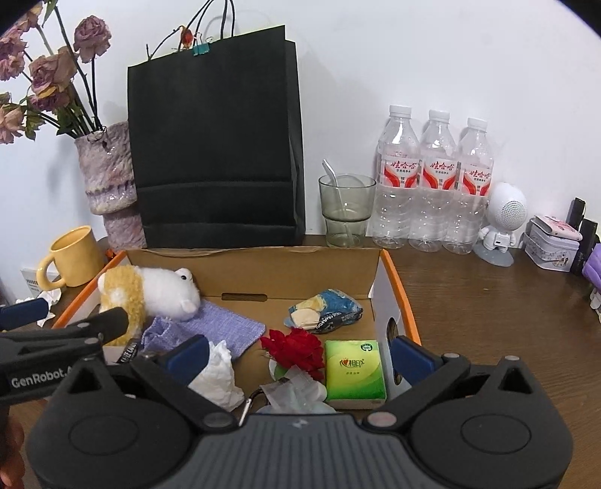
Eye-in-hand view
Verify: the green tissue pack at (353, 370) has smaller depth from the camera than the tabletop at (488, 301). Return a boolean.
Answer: True
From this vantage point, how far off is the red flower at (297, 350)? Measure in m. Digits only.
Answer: 0.217
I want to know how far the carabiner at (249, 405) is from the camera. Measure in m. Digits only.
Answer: 0.215
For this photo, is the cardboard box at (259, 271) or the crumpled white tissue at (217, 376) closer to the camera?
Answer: crumpled white tissue
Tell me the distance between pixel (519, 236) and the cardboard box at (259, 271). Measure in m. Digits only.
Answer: 0.509
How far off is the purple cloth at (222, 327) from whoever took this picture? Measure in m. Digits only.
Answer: 0.294
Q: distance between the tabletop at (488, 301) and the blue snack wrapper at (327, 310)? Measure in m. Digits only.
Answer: 0.234
